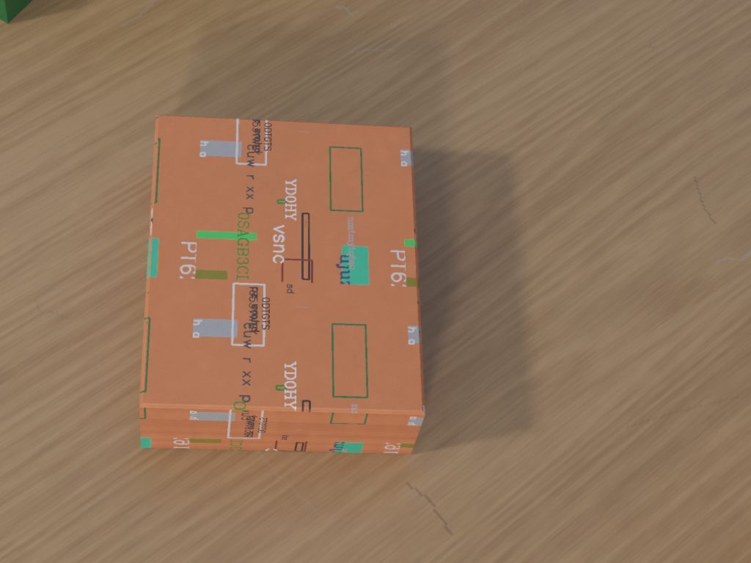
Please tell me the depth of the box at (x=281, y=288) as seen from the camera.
37.6 cm
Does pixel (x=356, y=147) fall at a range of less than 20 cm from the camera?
no
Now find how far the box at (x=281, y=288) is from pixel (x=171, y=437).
4.7 cm
